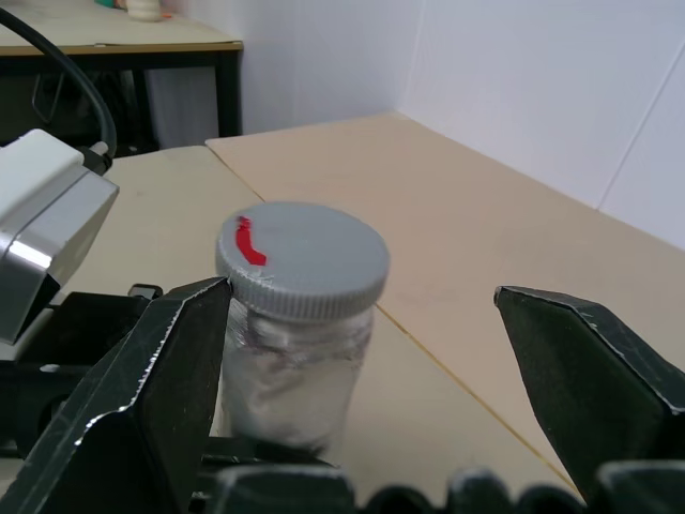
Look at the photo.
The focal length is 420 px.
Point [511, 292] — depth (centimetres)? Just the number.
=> 9.5
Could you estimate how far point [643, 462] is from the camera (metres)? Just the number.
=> 0.060
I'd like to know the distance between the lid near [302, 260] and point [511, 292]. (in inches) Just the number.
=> 1.9
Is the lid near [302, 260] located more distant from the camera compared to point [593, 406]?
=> Yes.
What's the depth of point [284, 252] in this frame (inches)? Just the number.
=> 4.2
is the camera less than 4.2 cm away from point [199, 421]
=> No.
